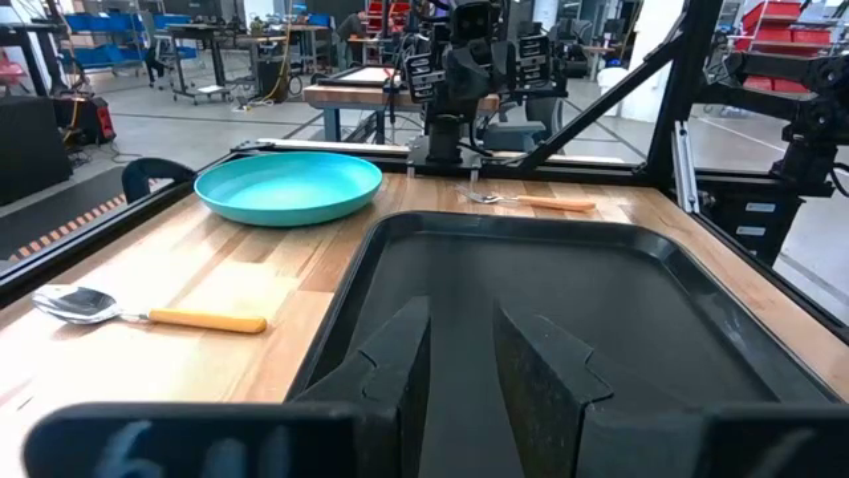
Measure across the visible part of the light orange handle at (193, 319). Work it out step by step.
Physical size ≈ 10.2 cm
Edge pixels: (148, 315), (266, 326)
Size in pixels = √((266 − 148)² + (326 − 315)²) = 119 px
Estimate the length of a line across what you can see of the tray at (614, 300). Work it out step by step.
Physical size ≈ 35.7 cm
Edge pixels: (313, 344), (779, 344)
Size in pixels = 779 − 313 = 466 px
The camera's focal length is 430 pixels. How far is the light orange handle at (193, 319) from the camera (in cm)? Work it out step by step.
Depth = focal length × physical size ÷ size in pixels = 430 × 10.2 ÷ 119 = 36.9 cm
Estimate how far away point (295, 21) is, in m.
5.066
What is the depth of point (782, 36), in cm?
389.4
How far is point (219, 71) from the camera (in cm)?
534.4
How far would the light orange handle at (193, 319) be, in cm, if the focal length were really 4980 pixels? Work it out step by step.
Depth = focal length × physical size ÷ size in pixels = 4980 × 10.2 ÷ 119 = 426.9 cm
